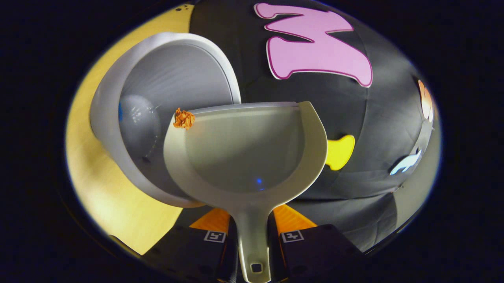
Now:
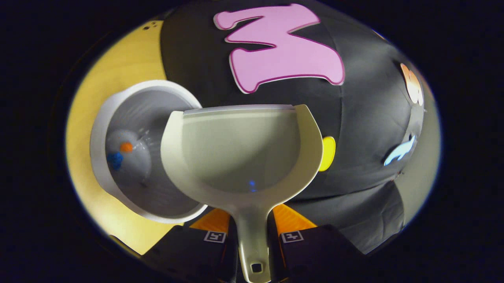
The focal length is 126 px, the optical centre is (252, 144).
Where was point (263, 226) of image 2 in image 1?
on the gripper
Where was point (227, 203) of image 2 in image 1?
on the gripper
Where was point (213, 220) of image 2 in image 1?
on the gripper
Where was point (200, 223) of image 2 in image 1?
on the gripper
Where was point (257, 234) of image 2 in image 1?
on the gripper
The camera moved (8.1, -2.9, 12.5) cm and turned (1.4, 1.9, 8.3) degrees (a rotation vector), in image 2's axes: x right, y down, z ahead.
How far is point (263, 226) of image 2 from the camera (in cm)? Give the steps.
In image 1: it moves with the camera, so can't triangulate
Depth by eye ≈ 8.9 cm
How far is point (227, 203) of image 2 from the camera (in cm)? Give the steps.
In image 1: it moves with the camera, so can't triangulate
Depth by eye ≈ 11.7 cm
